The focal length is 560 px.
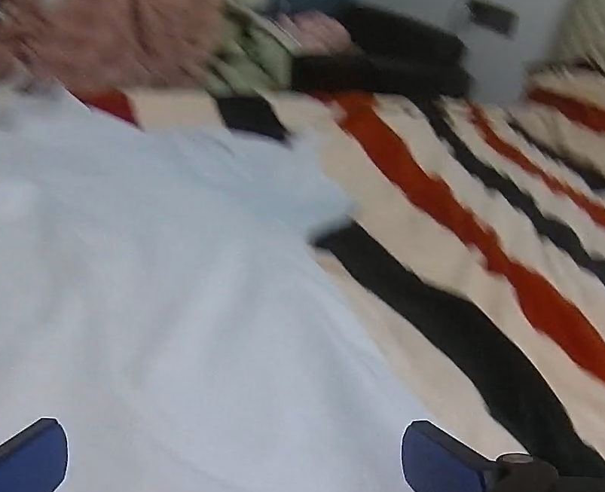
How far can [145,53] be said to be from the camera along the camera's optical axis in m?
1.178

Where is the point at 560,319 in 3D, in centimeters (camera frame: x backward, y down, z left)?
(-53.5, 7.0, -27.0)

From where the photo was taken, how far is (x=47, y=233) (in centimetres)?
40.7

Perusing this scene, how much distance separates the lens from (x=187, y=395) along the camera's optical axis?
0.312 meters

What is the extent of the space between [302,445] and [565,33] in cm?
147.2

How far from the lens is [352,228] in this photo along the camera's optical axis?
0.592 m

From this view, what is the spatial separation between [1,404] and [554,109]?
1.293 m

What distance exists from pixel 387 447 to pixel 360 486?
1.50 inches

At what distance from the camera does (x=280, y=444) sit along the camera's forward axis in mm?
305

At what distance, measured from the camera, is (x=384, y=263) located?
541 mm

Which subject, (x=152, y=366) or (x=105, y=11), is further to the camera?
(x=105, y=11)

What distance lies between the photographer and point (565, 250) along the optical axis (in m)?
0.691

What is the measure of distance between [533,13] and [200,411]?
165.6cm

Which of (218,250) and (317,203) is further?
(317,203)

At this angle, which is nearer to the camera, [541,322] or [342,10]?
[541,322]

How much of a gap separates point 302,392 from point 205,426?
74 millimetres

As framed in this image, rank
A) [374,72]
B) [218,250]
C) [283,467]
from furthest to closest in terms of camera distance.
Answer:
[374,72] → [218,250] → [283,467]

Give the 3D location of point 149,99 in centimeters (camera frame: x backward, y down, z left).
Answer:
(-70.9, -19.8, 19.9)

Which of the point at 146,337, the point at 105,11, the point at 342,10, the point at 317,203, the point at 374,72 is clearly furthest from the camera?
the point at 342,10

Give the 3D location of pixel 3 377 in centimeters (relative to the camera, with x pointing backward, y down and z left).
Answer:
(-27.8, 7.3, 16.8)

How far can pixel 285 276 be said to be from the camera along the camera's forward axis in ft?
1.534

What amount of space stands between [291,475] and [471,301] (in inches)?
10.24

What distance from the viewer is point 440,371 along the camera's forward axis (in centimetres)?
41.4
